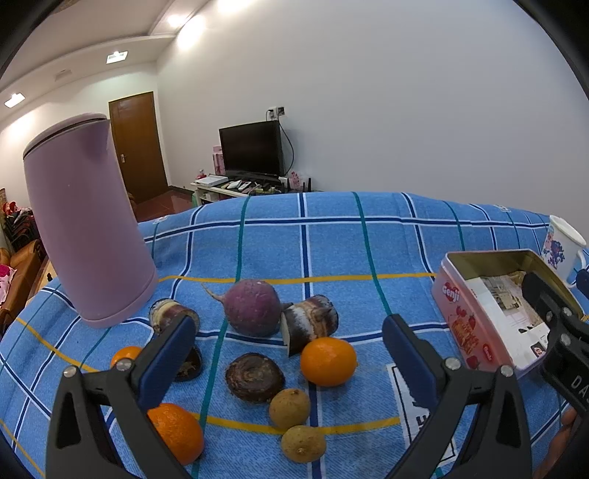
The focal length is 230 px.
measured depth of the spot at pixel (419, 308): 7.7 inches
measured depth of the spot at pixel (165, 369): 2.8 inches
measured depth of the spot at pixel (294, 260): 10.3 inches
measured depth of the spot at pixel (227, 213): 11.8 inches
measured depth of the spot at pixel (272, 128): 58.3 inches
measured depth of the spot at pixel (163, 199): 136.8 inches
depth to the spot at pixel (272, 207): 11.8 inches
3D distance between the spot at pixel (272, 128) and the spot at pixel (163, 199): 113.7 inches
